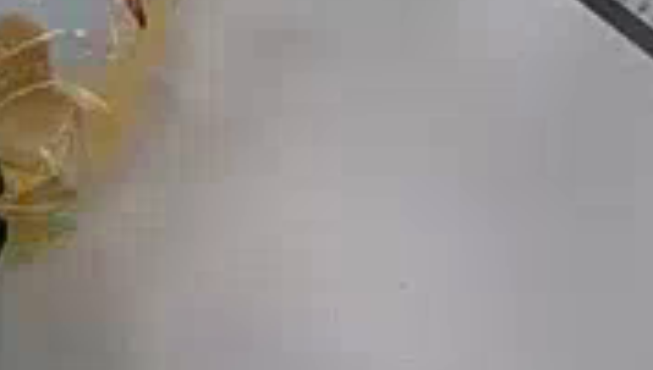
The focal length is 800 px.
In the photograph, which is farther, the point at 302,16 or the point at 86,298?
the point at 302,16

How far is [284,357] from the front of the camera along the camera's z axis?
218 millimetres

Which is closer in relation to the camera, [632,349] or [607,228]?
[632,349]

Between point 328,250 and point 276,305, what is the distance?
0.031 meters

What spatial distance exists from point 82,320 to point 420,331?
0.320 feet

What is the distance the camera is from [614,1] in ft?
8.507

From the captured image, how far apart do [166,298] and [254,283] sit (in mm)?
27

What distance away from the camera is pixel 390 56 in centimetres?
36.7

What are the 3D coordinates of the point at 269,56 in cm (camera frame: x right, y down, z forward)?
(-2.5, -5.5, 34.2)

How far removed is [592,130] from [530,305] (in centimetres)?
12.6

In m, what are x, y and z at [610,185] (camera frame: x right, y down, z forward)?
(0.111, 0.000, 0.325)

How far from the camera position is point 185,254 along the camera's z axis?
0.238 metres

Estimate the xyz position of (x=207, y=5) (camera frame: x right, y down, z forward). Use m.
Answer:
(-0.055, -0.082, 0.364)

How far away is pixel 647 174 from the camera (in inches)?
13.32

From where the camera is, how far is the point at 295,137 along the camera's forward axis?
0.982 feet

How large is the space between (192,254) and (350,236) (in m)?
0.054

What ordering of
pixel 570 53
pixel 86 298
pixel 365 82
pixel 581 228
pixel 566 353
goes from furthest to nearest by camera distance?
pixel 570 53, pixel 365 82, pixel 581 228, pixel 566 353, pixel 86 298

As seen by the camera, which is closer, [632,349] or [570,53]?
[632,349]

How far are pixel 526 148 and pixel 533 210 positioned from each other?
4.1 cm

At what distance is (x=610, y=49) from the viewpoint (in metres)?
0.428

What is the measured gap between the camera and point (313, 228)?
0.262 m

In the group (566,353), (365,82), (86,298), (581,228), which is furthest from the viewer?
(365,82)

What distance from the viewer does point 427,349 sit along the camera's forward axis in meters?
0.233
